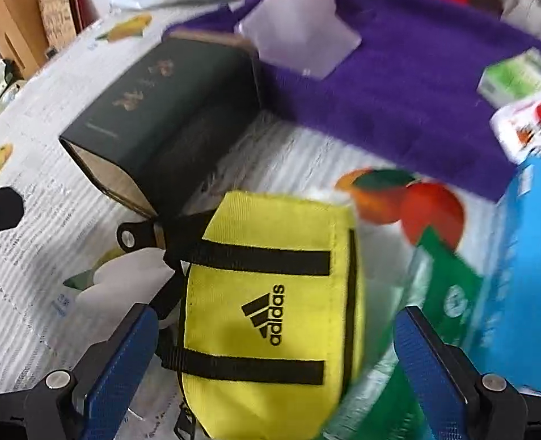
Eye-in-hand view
Q1. Which one is closer up, the purple towel at (411, 80) or the green wipes pack at (383, 426)?
A1. the green wipes pack

Q2. Which is the far one, point (459, 3) or point (494, 389)?
A2. point (459, 3)

Q3. The white block at (298, 23) or point (343, 274): which one is farther away from the camera?
A3. the white block at (298, 23)

Q4. I'd like the distance from the camera to point (442, 5). Roughly is fine.
A4. about 27 cm

